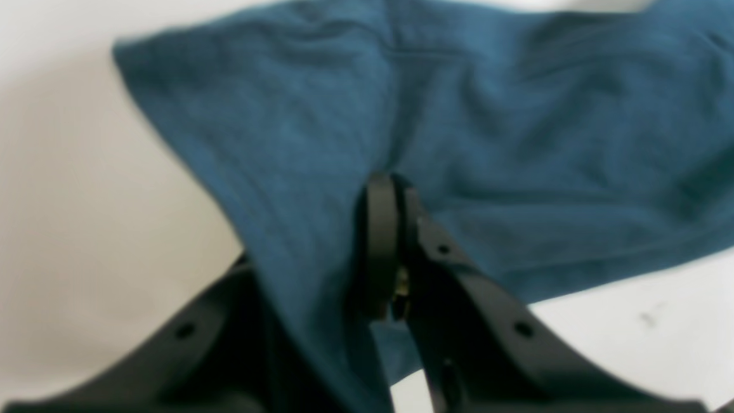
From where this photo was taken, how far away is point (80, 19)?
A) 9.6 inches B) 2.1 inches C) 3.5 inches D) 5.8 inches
D
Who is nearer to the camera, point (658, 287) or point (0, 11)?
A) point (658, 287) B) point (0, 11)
B
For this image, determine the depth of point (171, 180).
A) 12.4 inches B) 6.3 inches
B
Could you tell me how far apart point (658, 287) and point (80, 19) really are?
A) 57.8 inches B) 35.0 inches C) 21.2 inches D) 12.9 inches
D
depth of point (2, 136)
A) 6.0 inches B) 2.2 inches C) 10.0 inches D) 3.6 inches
A
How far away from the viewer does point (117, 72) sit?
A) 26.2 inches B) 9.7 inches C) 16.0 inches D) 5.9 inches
D
